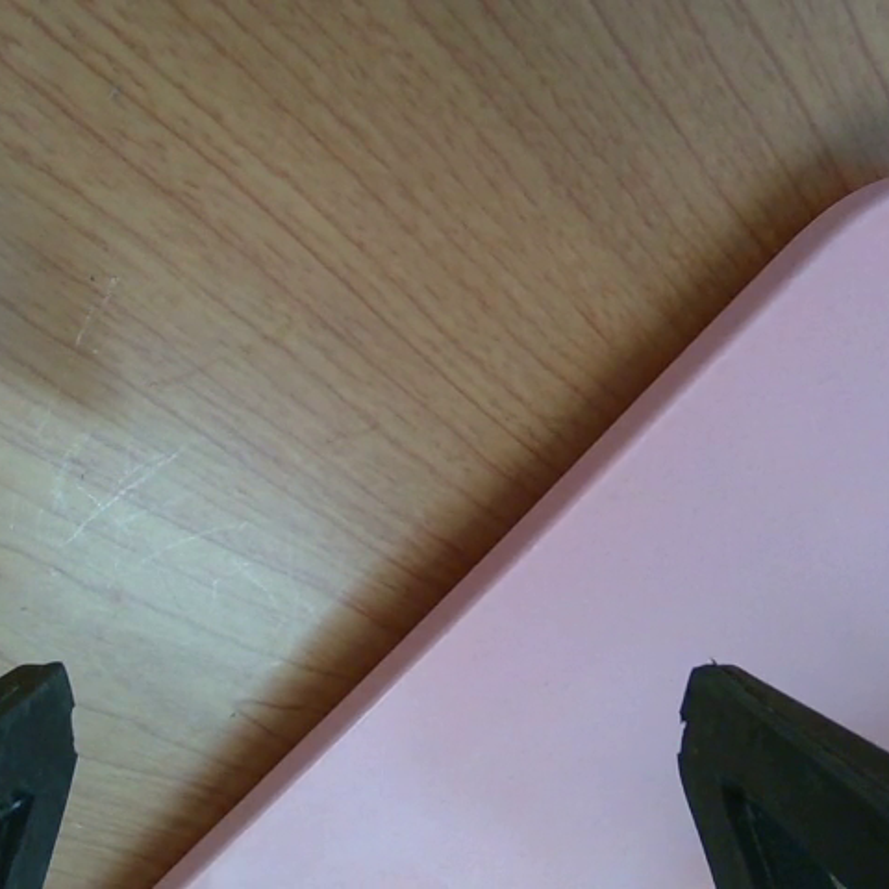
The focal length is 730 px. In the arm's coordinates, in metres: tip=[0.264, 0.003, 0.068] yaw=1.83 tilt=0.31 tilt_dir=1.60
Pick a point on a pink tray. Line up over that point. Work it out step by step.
Pink tray: pixel (769, 519)
Going straight down, the gripper lands at: (293, 492)
Error right in the image ≈ 0.119 m
Error up in the image ≈ -0.028 m
Image right, in the arm's axes = (cos(yaw), sin(yaw)) = (cos(1.83), sin(1.83)) = (-0.256, 0.967)
Image up, in the arm's axes = (-sin(yaw), cos(yaw)) = (-0.967, -0.256)
Move = error right * image right + error up * image up = 0.119 * (-0.256, 0.967) + (-0.028) * (-0.967, -0.256) = (-0.003, 0.122) m
Target = tip + move = (0.264, 0.003) + (-0.003, 0.122) = (0.261, 0.125) m
Distance to move = sqrt((-0.003)^2 + 0.122^2) = 0.122 m
Lined up before the move (within 0.02 m)? 0.122 >= 0.02, so no
